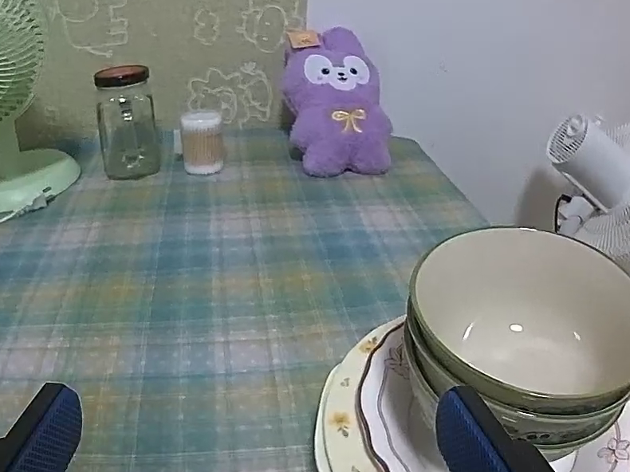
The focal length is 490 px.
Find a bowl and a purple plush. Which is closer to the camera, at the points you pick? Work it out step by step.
Bowl: at (529, 316), depth ≈ 24.0 cm
Purple plush: at (342, 128), depth ≈ 59.8 cm
Compare the depths: 24.0 < 59.8
Closer: bowl
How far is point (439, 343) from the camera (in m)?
0.187
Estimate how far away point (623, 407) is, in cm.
15.9
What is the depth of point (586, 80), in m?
0.714
